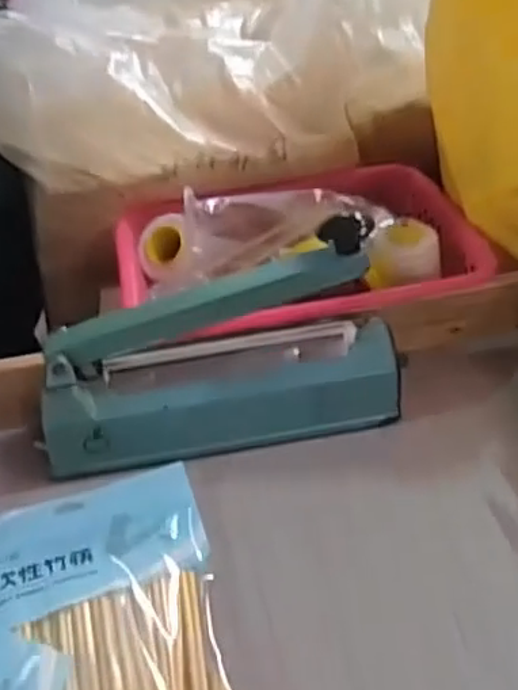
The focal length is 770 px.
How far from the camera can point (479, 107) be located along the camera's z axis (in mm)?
729

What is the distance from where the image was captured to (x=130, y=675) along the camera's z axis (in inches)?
18.87

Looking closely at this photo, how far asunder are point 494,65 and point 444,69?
0.088 metres

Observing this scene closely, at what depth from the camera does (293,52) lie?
3.000ft

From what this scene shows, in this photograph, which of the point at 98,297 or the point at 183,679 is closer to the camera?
the point at 183,679

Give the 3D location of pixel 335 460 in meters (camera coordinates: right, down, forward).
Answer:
(0.065, 0.098, 0.652)

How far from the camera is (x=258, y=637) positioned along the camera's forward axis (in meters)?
0.531

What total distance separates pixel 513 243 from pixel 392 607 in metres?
0.390

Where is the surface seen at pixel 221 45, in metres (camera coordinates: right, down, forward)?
(-0.046, -0.368, 0.942)

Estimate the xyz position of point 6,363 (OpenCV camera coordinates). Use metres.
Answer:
(-0.228, 0.017, 0.682)

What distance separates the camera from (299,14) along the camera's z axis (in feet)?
2.911

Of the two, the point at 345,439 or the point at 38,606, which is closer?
the point at 38,606

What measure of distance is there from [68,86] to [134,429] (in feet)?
1.410

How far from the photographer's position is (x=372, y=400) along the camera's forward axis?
2.173 feet

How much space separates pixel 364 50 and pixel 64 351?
1.894 ft

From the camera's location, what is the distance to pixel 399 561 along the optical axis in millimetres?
577

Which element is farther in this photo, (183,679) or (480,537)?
(480,537)

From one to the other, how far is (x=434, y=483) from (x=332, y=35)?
21.52 inches

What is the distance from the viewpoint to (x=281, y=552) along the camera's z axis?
58.5 centimetres

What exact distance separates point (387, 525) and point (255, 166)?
0.429m

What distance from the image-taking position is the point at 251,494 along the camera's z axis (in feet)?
2.051

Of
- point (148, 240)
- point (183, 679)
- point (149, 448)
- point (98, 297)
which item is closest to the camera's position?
point (183, 679)

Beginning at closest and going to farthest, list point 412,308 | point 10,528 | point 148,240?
point 10,528, point 412,308, point 148,240
